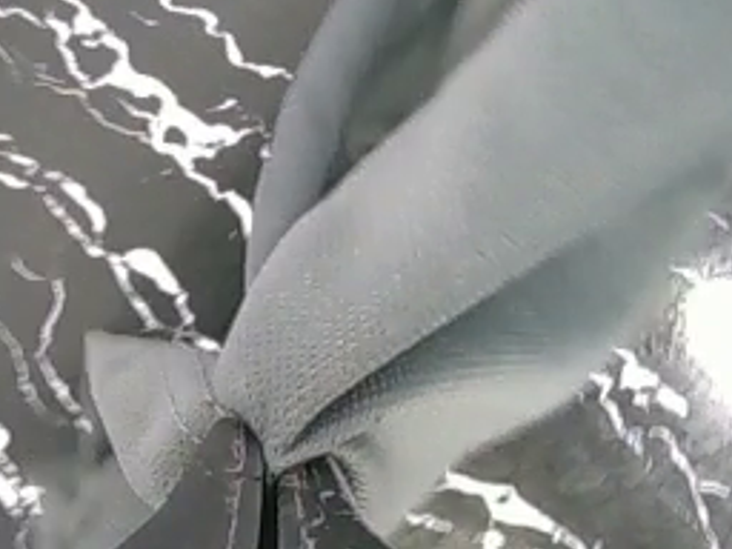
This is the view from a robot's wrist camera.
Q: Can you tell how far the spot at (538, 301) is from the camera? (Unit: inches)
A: 7.9 in.
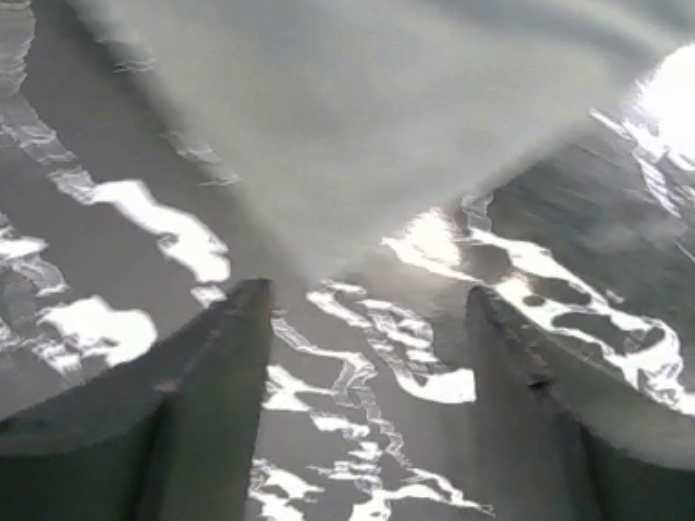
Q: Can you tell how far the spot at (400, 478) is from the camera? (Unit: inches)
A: 12.2 in.
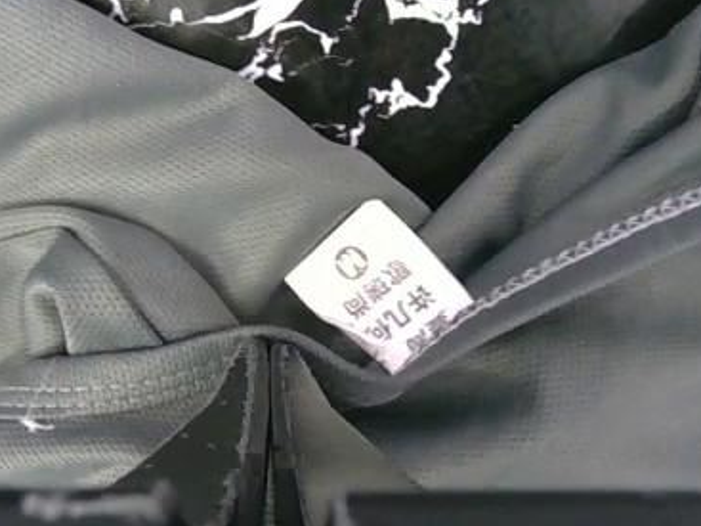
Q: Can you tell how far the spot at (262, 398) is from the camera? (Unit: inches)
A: 4.4 in.
